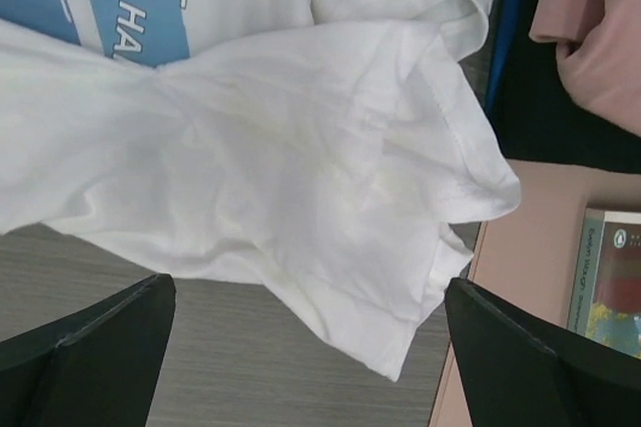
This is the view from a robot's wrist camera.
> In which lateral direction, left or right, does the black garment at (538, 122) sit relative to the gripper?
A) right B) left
A) right
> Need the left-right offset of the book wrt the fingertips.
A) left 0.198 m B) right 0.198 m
B) right 0.198 m
